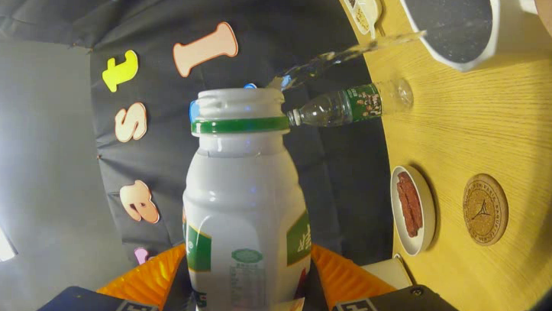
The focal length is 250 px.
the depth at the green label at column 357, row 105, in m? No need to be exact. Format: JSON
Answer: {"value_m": 0.36}
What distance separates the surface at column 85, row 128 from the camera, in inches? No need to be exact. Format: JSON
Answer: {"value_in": 46}
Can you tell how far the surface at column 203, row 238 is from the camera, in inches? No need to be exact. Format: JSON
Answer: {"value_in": 3}
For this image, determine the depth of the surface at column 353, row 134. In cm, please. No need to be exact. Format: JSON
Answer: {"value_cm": 71}
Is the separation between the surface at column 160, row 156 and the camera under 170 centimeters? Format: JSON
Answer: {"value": true}
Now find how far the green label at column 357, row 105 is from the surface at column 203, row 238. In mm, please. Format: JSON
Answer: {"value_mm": 340}
